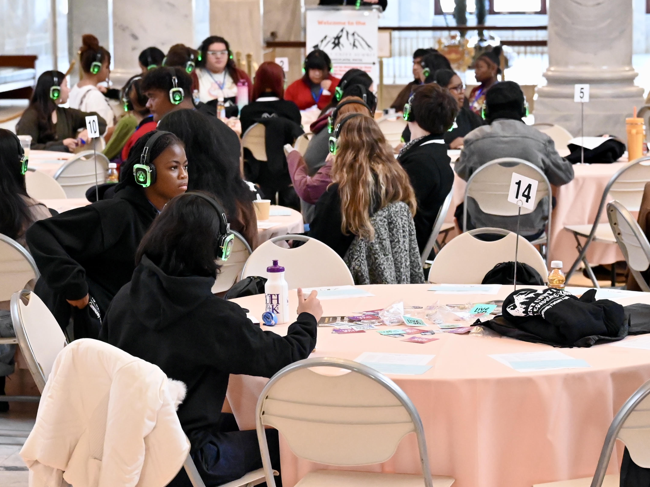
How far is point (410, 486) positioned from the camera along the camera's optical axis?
3.65m

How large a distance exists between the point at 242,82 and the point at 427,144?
5105 mm

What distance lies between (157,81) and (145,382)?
4.11 m

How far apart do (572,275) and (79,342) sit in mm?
5032

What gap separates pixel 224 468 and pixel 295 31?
56.5ft

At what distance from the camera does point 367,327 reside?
4.40 metres

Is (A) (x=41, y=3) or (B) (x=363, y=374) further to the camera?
(A) (x=41, y=3)

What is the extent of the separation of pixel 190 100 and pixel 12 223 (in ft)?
6.80

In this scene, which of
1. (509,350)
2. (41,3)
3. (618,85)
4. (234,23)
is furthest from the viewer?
(41,3)

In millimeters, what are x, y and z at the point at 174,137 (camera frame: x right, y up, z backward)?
(-526, 370, -4890)

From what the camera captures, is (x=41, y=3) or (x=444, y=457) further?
(x=41, y=3)

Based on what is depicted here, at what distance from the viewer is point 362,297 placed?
4.87 meters

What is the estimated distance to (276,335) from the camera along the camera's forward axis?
3761 mm

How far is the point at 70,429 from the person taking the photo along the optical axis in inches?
138

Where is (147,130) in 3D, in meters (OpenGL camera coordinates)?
(-0.93, 0.59, -7.36)

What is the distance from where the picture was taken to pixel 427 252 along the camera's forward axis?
6.58m

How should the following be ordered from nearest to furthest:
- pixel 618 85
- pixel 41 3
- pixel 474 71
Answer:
pixel 618 85
pixel 474 71
pixel 41 3

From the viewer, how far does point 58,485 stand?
357 centimetres

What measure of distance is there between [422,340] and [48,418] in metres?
1.21

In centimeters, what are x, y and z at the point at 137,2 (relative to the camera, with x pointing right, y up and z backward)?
(-160, 206, -1186)

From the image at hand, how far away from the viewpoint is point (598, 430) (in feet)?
12.6

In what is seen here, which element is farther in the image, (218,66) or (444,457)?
(218,66)

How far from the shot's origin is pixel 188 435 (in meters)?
3.70
